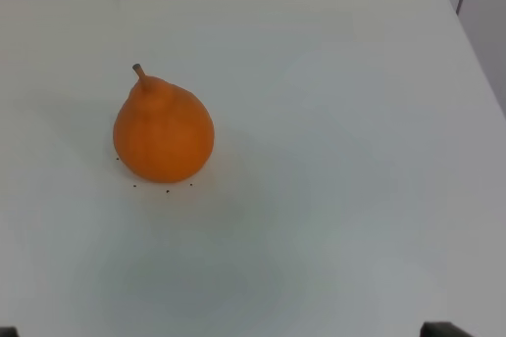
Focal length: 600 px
Jaw opening for the orange @ (164, 130)? Give it in inches. A rough figure will do.

My estimate is 3 in.

What's the distance to the orange @ (164, 130) from the camera position? Give it in inches. A rough figure will do.

It's 18 in away.

